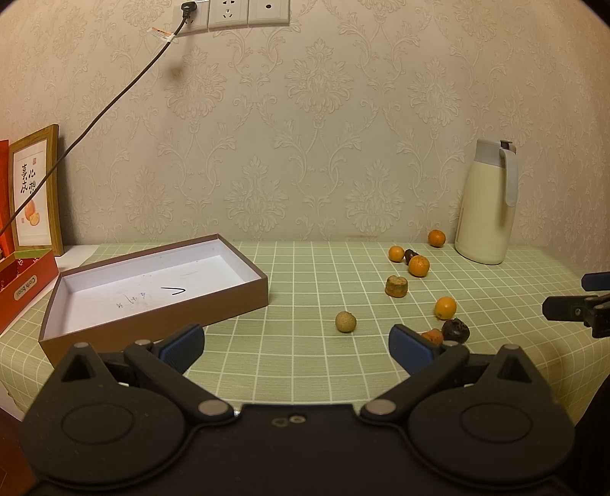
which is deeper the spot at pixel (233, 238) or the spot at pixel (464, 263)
The spot at pixel (233, 238), by depth.
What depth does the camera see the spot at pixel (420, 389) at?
Approximately 6.6 cm.
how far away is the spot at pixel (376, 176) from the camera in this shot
59.5 cm, roughly.
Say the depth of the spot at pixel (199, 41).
That's 45.3 cm.
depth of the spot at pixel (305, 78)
It's about 50.4 cm away.
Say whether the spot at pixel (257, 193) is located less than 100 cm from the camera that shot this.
yep
